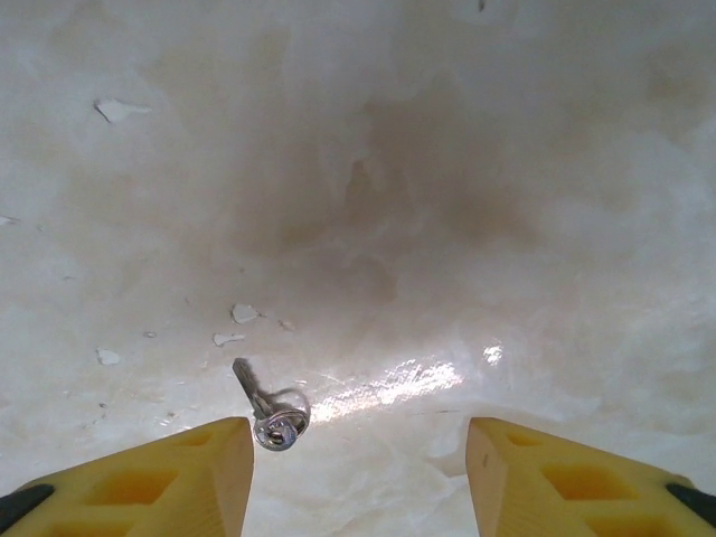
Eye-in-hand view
Q: Depth reading at the point at <47, 147>? A rough figure will do.
A: 13 cm
Q: Depth reading at the point at <374, 105>? A rough figure will do.
A: 13 cm
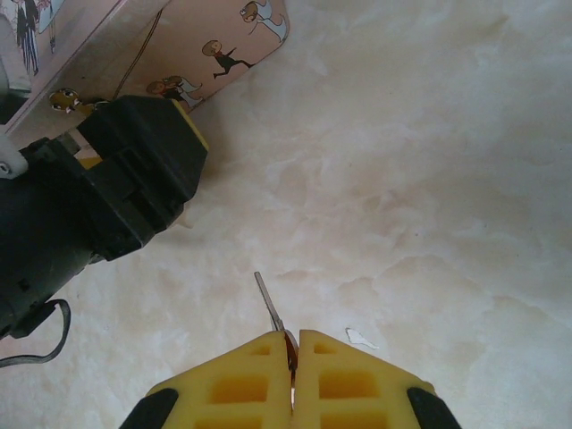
Q: Depth reading at the point at <349, 21>? A rough figure will do.
A: 19 cm
Q: Depth reading at the point at <553, 124>? A rough figure will do.
A: 14 cm
